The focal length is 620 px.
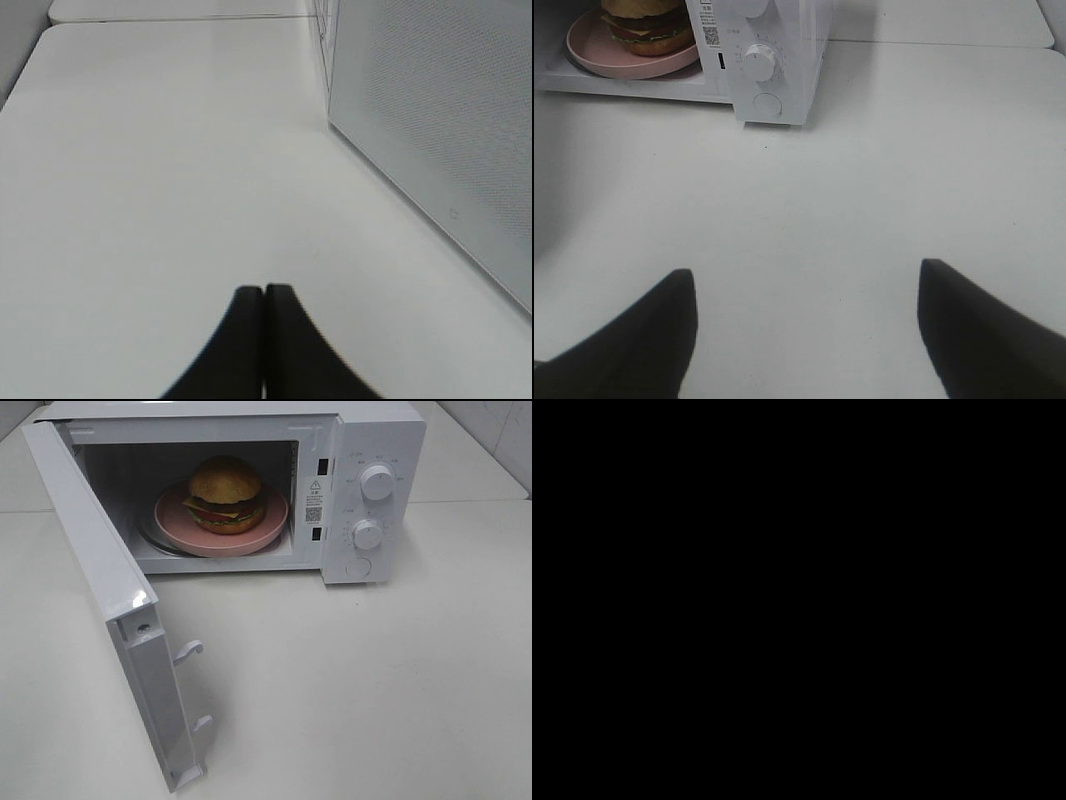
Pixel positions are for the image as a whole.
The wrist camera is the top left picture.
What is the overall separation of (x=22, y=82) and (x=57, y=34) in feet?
0.23

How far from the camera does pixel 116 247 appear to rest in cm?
39.8

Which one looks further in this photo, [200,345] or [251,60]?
[251,60]

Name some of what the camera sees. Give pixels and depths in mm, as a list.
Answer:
- open door [469, 129]: 343 mm

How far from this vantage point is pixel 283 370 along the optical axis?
0.285 feet

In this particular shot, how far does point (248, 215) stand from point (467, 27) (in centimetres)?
17.9

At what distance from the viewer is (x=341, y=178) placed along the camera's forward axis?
437 mm

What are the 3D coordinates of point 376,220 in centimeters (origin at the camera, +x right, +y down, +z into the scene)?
(7.3, 1.4, 41.0)

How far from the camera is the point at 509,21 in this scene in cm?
28.8

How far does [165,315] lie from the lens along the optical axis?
360mm

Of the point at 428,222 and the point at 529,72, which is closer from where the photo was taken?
the point at 529,72

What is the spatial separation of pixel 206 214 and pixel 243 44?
0.20m

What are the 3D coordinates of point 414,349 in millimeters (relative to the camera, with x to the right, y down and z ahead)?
(82, 83, 344)

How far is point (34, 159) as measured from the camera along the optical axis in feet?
1.49

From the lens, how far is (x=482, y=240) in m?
0.36

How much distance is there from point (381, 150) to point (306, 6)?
22.3cm

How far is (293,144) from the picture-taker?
0.46 m
